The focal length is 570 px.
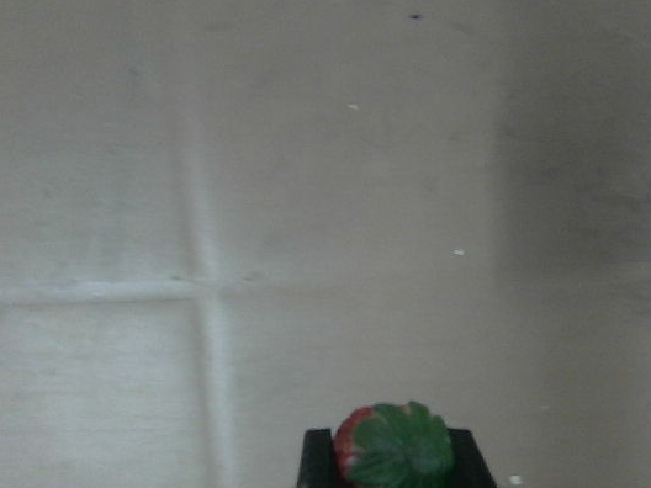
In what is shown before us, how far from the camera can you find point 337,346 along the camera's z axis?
27.5 cm

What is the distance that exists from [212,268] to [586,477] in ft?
0.692

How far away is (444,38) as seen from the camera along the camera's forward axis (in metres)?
0.252

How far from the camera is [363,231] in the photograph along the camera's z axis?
26.6cm

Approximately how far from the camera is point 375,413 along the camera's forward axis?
0.139 meters

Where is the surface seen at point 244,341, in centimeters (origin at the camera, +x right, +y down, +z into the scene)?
(-3.9, 4.7, 27.7)

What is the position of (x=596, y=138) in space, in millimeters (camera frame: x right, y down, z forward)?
(121, -47, 255)

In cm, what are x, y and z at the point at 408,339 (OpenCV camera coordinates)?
(4.0, 4.6, 27.3)

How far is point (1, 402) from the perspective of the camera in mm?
288

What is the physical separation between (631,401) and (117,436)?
254 millimetres

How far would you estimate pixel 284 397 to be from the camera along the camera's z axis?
280 mm

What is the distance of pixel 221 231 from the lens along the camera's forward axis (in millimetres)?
270

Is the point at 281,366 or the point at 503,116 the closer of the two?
the point at 503,116

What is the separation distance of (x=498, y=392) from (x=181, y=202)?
0.176m

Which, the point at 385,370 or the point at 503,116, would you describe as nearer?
the point at 503,116

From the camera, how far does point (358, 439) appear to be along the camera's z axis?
13.4 centimetres

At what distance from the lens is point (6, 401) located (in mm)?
288

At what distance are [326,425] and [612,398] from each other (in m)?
0.140

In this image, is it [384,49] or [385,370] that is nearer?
[384,49]

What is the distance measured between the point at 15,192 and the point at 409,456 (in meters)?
0.230

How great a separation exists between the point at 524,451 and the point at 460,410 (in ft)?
0.126
